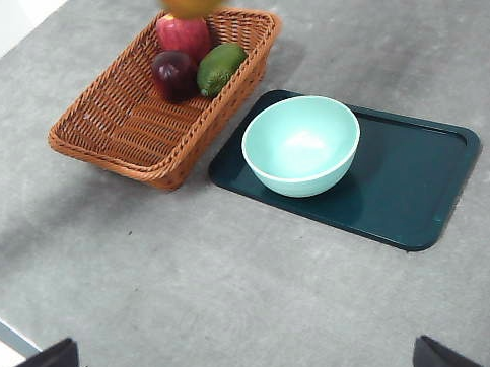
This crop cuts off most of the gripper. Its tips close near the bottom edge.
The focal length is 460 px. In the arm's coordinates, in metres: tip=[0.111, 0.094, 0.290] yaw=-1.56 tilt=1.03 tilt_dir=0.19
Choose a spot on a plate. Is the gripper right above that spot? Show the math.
Plate: pixel (410, 193)
Spot straight below the gripper: below the image
Gap right in the image ≈ 0.098 m
Gap up in the image ≈ 0.267 m
Image right, in the arm's axes = (cos(yaw), sin(yaw)) = (cos(-1.56), sin(-1.56)) = (0.011, -1.000)
Image up, in the arm's axes = (-sin(yaw), cos(yaw)) = (1.000, 0.011)
Move = gap right × image right + gap up × image up = 0.098 × (0.011, -1.000) + 0.267 × (1.000, 0.011) = (0.268, -0.095) m
Goal = tip + move = (0.111, 0.094) + (0.268, -0.095) = (0.379, -0.001) m
Length of the move = √(0.268² + (-0.095)²) = 0.284 m
Lined up (within 0.02 m)? 0.284 ≥ 0.02, so no
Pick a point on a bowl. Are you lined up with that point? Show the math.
Bowl: pixel (301, 144)
Spot straight below the gripper: below the image
Gap right in the image ≈ -0.004 m
Gap up in the image ≈ 0.343 m
Image right, in the arm's axes = (cos(yaw), sin(yaw)) = (cos(-1.56), sin(-1.56)) = (0.011, -1.000)
Image up, in the arm's axes = (-sin(yaw), cos(yaw)) = (1.000, 0.011)
Move = gap right × image right + gap up × image up = -0.004 × (0.011, -1.000) + 0.343 × (1.000, 0.011) = (0.343, 0.008) m
Goal = tip + move = (0.111, 0.094) + (0.343, 0.008) = (0.454, 0.102) m
Length of the move = √(0.343² + 0.008²) = 0.343 m
Lined up (within 0.02 m)? 0.343 ≥ 0.02, so no
